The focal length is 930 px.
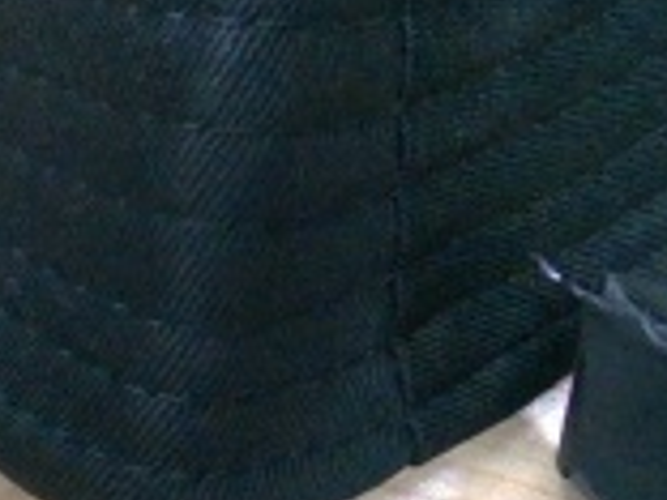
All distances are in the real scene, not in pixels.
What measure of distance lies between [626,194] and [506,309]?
18 mm

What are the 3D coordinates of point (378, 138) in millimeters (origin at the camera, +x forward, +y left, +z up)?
(104, -4, 12)

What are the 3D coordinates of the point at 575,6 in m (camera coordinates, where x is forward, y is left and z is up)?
(0.115, -0.026, 0.028)

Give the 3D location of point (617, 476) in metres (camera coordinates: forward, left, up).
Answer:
(0.095, -0.026, -0.021)

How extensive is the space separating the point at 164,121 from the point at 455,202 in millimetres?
31

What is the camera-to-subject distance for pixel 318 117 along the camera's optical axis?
0.099 m

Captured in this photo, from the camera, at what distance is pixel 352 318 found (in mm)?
93

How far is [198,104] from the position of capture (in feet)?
0.306

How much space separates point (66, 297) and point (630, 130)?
6.0cm

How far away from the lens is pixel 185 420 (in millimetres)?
93

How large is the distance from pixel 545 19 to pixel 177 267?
5.0 cm

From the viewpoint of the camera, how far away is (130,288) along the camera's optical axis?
0.334 ft

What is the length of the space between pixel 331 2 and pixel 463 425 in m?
0.045

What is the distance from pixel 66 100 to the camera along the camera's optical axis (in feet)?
0.328

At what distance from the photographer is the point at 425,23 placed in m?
0.102

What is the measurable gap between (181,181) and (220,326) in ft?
0.056

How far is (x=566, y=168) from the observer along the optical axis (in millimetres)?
101

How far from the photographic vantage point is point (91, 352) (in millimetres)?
92
